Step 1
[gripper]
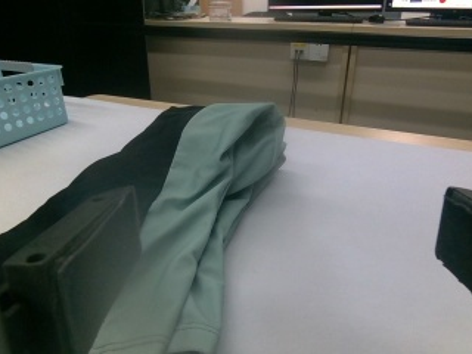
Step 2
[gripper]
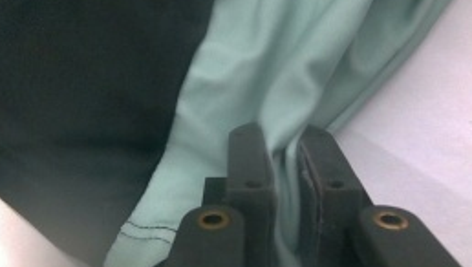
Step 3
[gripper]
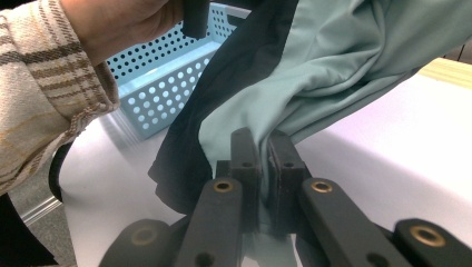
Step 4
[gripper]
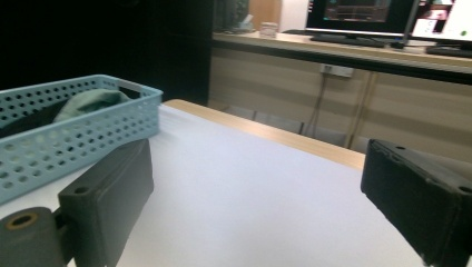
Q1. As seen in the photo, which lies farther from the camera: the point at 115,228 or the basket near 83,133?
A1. basket near 83,133

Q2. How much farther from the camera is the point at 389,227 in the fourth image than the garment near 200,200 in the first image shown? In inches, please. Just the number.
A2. 2.3

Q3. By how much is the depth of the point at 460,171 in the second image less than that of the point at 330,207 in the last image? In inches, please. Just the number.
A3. 8.2

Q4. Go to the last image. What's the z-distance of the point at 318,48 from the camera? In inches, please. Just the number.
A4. 51.6

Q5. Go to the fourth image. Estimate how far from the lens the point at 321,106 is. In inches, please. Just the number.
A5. 57.5

